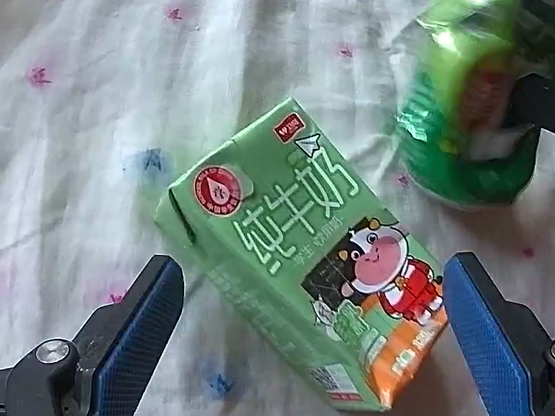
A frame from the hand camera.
Query: 2 cm wide hole, the green milk carton at <287, 231> pass or not
(yes/no)
Result: no
Query: Along the viewing direction, how far away is the green milk carton at <287, 231>?
Result: 12.2 cm
